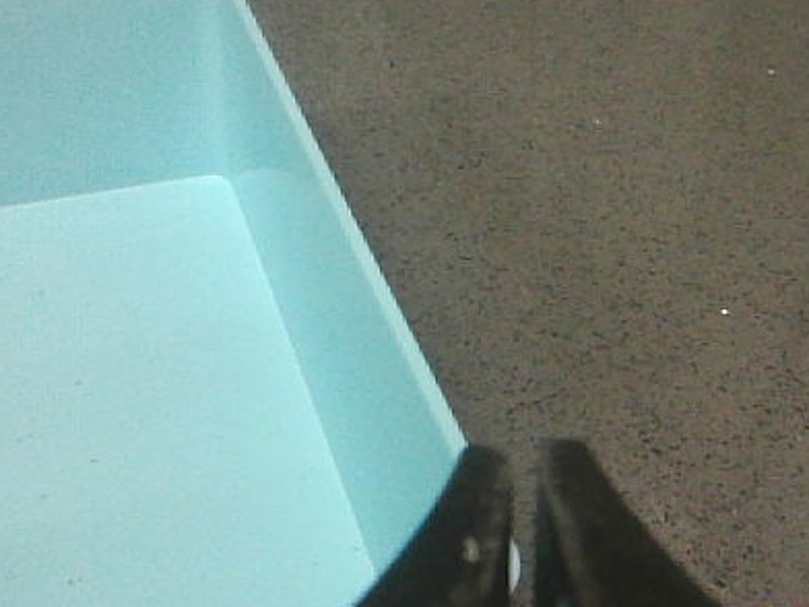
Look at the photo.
Q1. how far is the blue box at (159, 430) away from the gripper tips
(in cm)
A1. 27.2 cm.

